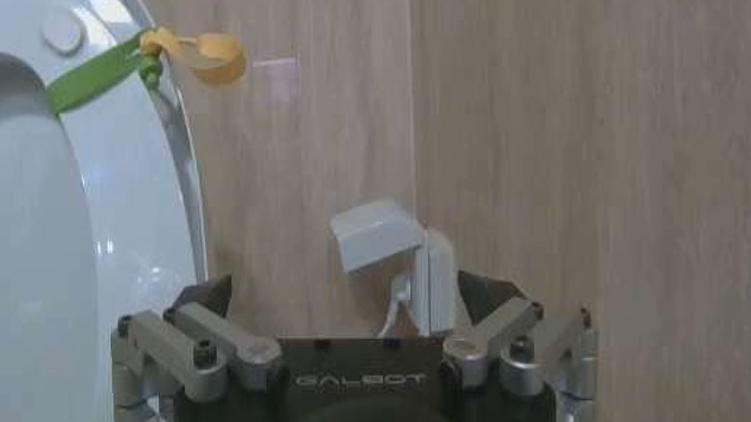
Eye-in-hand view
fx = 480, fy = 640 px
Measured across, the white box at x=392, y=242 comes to 80 mm.
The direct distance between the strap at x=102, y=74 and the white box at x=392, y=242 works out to 401 mm.
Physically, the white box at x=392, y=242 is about 113 mm in length.
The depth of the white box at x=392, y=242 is 659 mm.
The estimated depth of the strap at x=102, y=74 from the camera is 426 mm.
